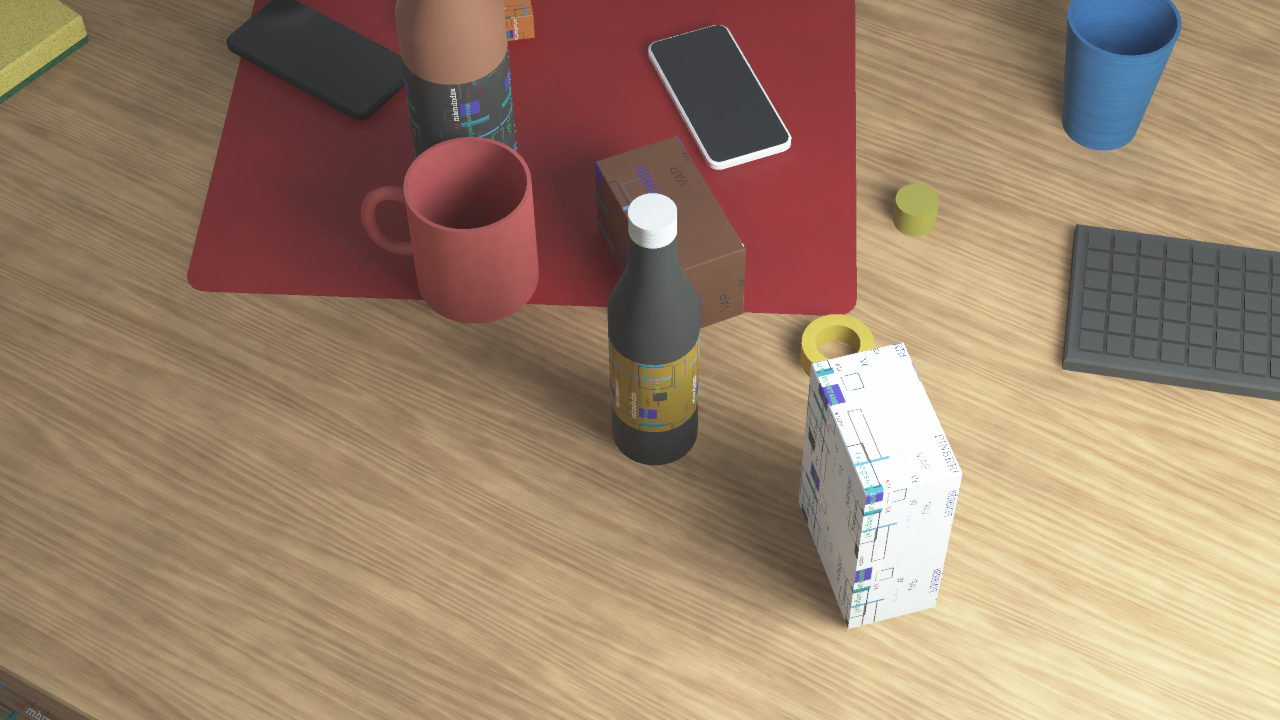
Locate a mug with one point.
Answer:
[466, 199]

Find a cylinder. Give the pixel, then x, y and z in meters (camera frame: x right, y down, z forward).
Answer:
(915, 210), at (0.205, -0.111, 1.528)

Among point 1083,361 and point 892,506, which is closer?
point 892,506

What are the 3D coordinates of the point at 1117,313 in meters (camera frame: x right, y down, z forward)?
(0.343, -0.033, 1.478)

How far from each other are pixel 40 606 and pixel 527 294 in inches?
15.92

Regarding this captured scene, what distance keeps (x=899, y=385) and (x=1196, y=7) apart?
0.601 m

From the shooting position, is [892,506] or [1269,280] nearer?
[892,506]

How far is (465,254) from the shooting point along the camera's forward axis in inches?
56.52

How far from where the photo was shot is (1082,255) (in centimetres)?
151.2

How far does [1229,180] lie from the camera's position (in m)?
1.574

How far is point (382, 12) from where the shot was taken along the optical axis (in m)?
1.696

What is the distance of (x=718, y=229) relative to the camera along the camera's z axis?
1.452 m

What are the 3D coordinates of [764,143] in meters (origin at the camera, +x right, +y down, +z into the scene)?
(0.096, -0.167, 1.591)

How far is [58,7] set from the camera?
1.663 meters

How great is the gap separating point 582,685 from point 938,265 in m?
0.433

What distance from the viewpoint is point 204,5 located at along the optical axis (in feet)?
5.590

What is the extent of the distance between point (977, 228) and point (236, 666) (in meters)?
0.632

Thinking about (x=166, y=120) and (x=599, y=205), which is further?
(x=166, y=120)

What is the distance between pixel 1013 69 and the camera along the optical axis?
1.648 meters
